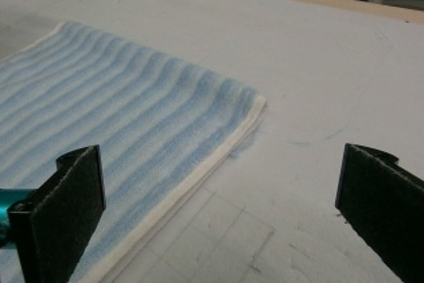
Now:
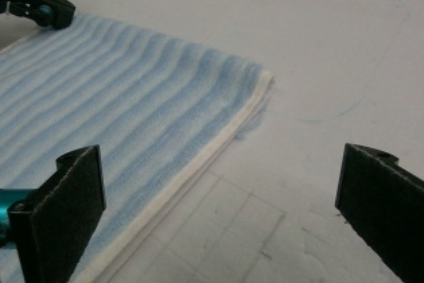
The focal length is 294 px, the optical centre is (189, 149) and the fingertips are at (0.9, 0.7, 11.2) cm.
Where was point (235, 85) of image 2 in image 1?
[230, 107]
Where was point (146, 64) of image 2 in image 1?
[145, 81]
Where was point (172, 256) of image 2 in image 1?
[167, 268]
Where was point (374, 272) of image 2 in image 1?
out of view
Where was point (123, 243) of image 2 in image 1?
[120, 254]
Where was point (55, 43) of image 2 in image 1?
[57, 55]
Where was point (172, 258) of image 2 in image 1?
[167, 269]
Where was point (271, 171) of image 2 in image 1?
[262, 190]
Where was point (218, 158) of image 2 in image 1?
[212, 175]
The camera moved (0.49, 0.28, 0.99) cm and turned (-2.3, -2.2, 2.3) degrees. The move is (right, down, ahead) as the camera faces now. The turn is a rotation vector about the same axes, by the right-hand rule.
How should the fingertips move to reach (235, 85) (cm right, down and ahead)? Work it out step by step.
Same point in image 1: (230, 107)
Lens distortion: small
Corrected for the turn = (230, 107) rotated by (2.3, 2.2, -2.3) degrees = (240, 93)
Disparity in y = 93 - 85 = 8 px, too small to triangulate
Depth ≈ 21.3 cm
Right of the camera = (x - centre x) · depth / focal length = (235 - 189) · 21.3 / 294 = 3.3 cm
Down from the camera = (y - centre y) · depth / focal length = (85 - 149) · 21.3 / 294 = -4.6 cm
Offset = (right, down, depth) - fingertips = (3.3, -4.6, 21.3) - (0.9, 0.7, 11.2) = (2.4, -5.3, 10.1) cm
Between the fingers? no
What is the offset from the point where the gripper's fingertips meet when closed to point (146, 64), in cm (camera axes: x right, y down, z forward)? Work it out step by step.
Same point in image 1: (145, 81)
Lens distortion: small
Corrected for the turn = (145, 81) rotated by (2.3, 2.2, -2.3) degrees = (153, 70)
Disparity in x = 153 - 146 = 7 px, too small to triangulate
Depth ≈ 24.9 cm
Right of the camera = (x - centre x) · depth / focal length = (146 - 189) · 24.9 / 294 = -3.6 cm
Down from the camera = (y - centre y) · depth / focal length = (64 - 149) · 24.9 / 294 = -7.2 cm
Offset = (right, down, depth) - fingertips = (-3.6, -7.2, 24.9) - (0.9, 0.7, 11.2) = (-4.5, -7.9, 13.7) cm
Between the fingers? no
